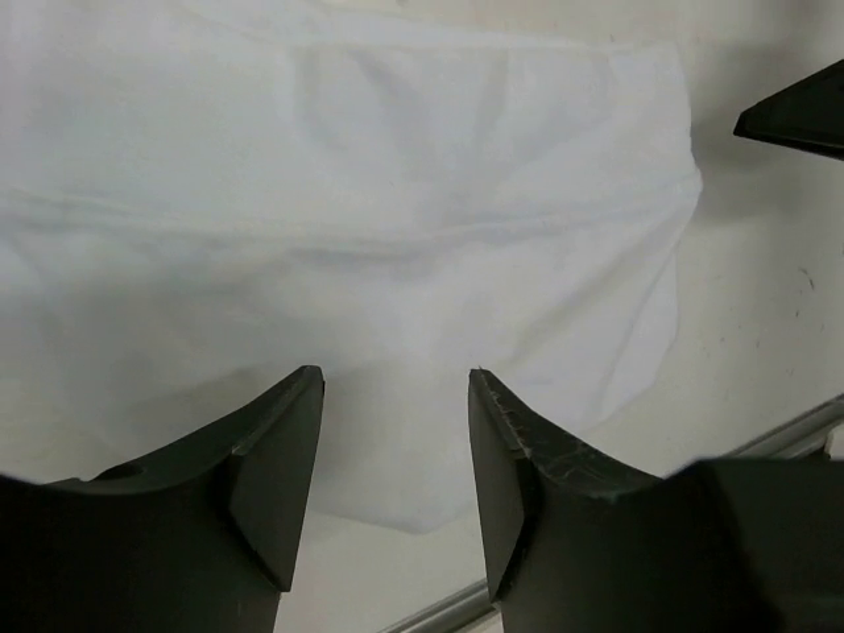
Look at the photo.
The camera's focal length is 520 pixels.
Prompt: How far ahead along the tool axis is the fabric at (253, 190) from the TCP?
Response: Close to 7.5 centimetres.

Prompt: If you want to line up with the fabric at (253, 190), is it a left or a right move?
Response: Left for the fabric at (253, 190).

